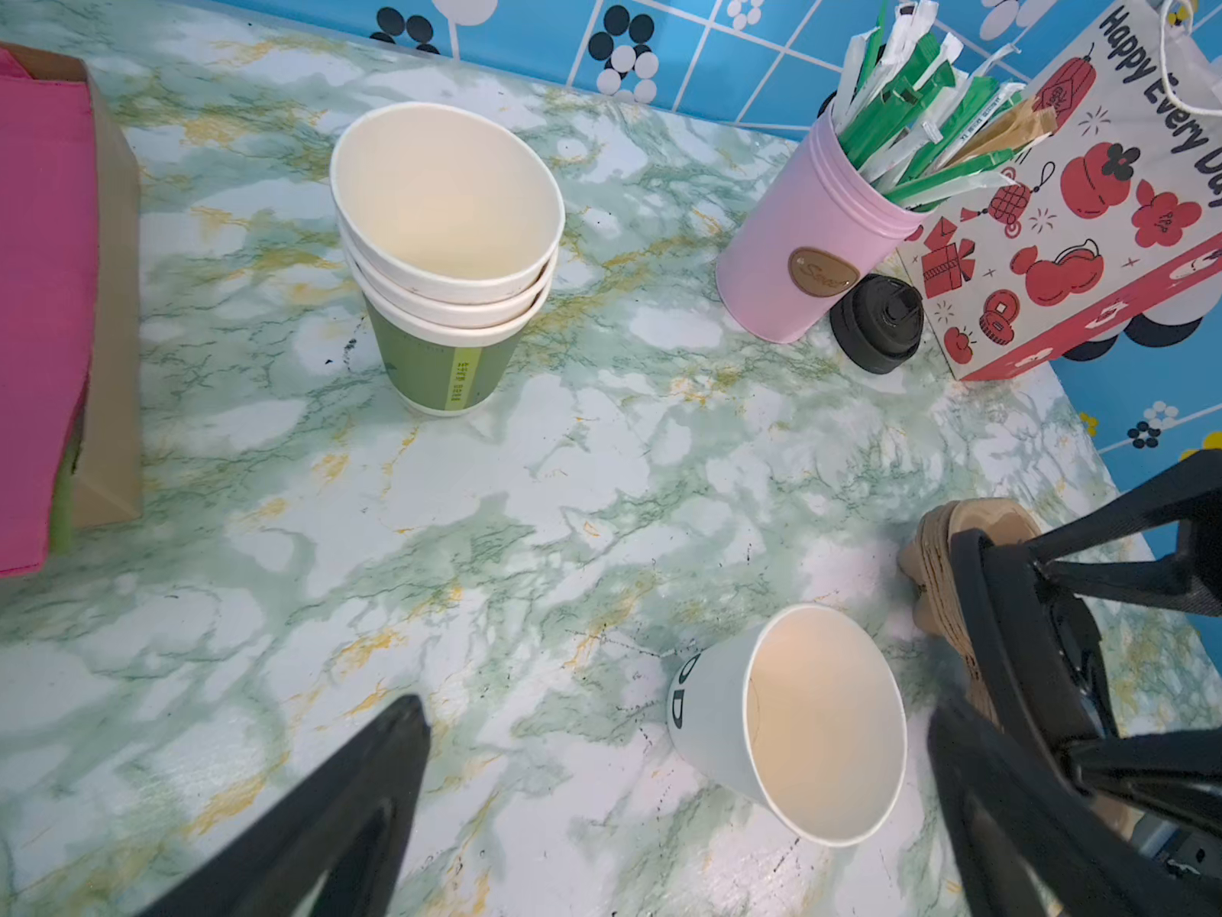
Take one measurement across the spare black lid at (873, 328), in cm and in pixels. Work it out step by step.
True size ~ 9.6 cm
Opposite edges: (846, 354), (917, 289)
Apparent size = sqrt((917 - 846)**2 + (354 - 289)**2) = 96 px
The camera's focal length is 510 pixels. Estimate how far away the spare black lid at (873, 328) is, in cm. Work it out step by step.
Distance from the camera = focal length * true size / apparent size = 510 * 9.6 / 96 = 51.0 cm
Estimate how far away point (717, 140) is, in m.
0.56
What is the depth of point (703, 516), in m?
0.37
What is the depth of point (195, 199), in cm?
30.3
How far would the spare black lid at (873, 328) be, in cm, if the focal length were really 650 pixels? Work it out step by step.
Distance from the camera = focal length * true size / apparent size = 650 * 9.6 / 96 = 65.0 cm
